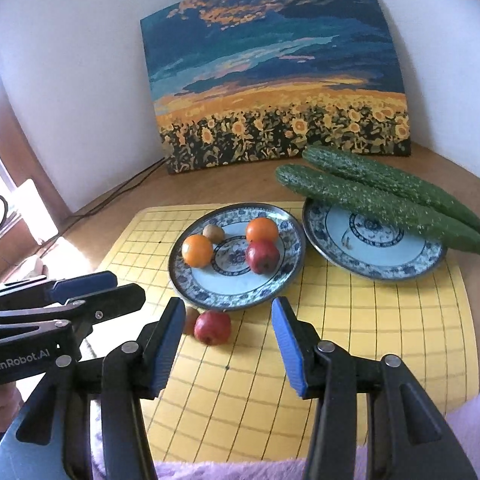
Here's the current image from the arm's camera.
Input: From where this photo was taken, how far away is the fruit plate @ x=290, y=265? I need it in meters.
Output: about 0.217 m
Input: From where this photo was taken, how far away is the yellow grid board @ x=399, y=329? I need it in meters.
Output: about 0.147 m
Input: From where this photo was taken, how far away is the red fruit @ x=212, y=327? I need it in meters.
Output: about 0.170 m
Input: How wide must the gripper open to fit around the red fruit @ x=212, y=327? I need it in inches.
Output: about 1.2 in
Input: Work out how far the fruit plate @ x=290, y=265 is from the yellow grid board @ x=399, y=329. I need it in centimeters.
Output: about 12.1 cm
